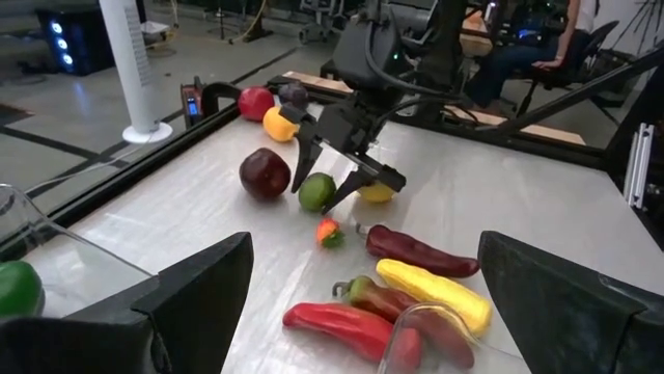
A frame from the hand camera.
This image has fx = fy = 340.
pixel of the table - <280, 244>
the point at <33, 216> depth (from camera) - 348 millimetres
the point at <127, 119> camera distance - 2315 millimetres
